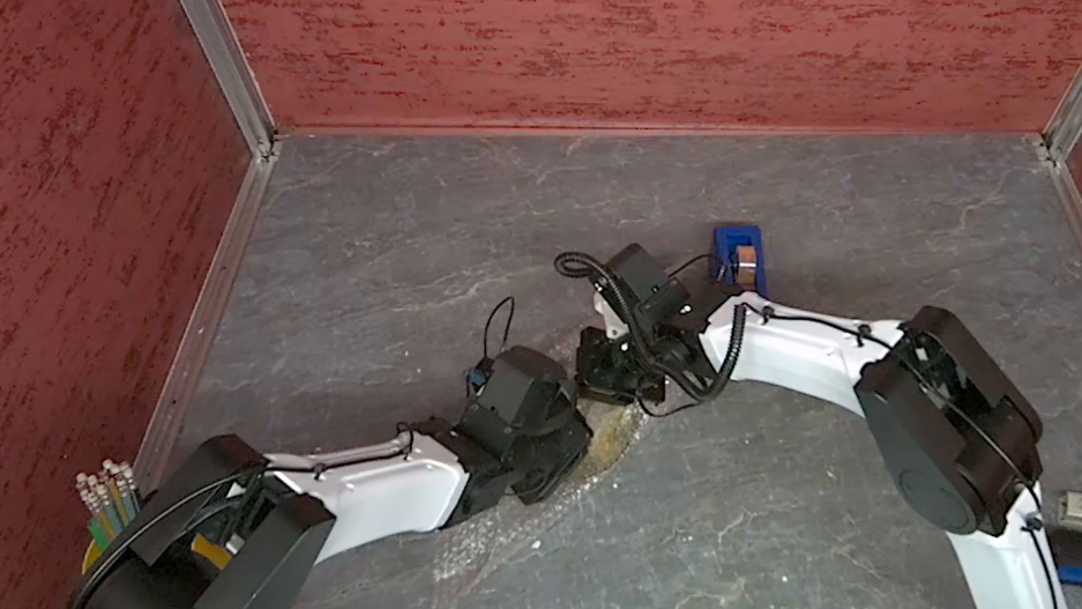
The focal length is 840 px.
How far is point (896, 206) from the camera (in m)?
1.160
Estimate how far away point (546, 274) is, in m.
1.086
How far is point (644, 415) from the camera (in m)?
0.924
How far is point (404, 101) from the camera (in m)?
1.229
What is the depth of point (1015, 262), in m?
1.101
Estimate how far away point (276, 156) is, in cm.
122.8
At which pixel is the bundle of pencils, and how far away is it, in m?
(111, 495), 0.718 m
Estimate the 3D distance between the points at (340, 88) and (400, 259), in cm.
29.4
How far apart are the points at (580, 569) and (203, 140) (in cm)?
74.5
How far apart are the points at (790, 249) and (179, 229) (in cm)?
78.8
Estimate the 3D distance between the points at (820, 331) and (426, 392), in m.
0.524
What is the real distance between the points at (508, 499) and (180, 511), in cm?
48.2
